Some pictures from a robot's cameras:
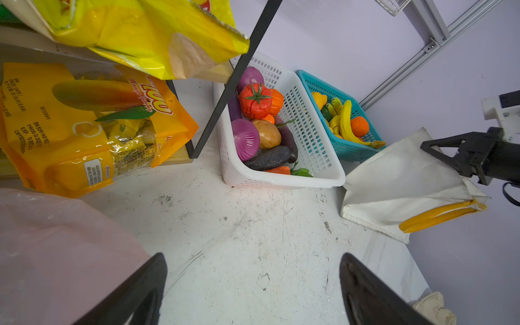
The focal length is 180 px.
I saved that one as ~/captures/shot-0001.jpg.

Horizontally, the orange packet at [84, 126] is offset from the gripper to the left.
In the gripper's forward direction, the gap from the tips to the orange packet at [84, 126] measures 14cm.
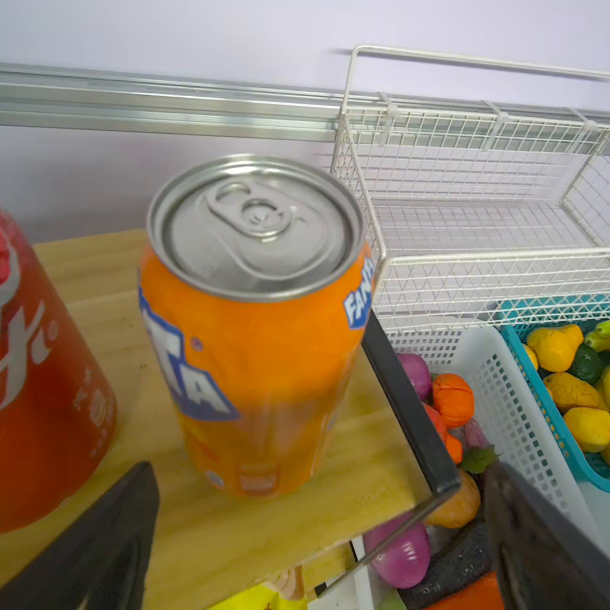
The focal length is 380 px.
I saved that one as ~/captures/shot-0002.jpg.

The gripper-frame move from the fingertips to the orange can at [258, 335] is 1cm left, 4cm up and 1cm forward.
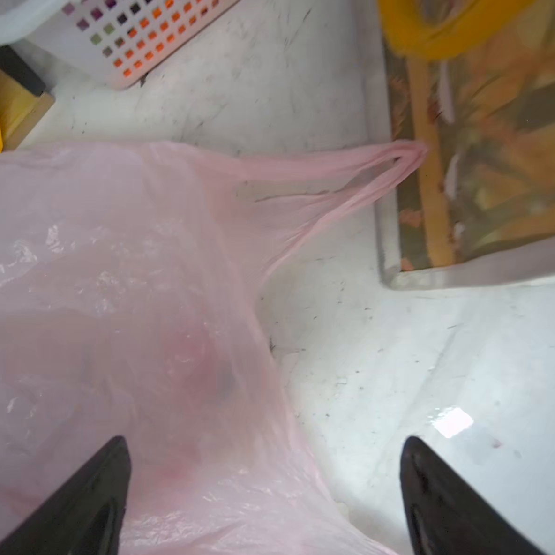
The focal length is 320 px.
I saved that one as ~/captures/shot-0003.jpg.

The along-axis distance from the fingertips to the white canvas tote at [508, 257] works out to 5cm.
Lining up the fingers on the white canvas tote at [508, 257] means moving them 10cm right and 4cm up.
